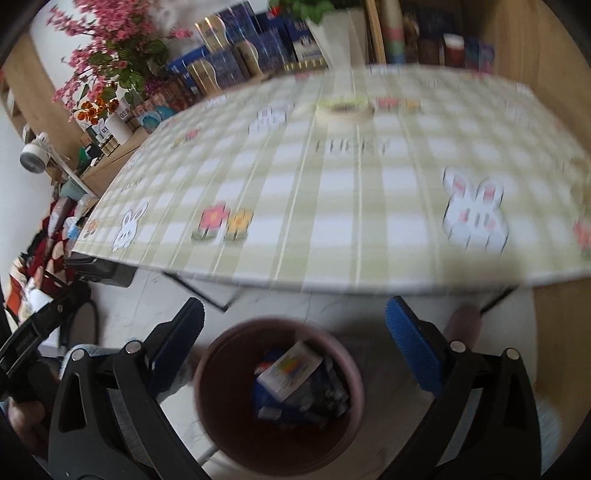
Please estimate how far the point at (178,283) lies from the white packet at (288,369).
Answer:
About 365 mm
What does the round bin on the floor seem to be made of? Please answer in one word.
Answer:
Plastic
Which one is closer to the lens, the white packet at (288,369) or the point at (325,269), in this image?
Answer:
The point at (325,269)
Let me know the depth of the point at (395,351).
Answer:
About 524 mm
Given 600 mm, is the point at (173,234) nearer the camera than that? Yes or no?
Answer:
Yes
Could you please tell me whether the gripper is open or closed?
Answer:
The gripper is open.
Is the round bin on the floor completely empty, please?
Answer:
No, it isn't.
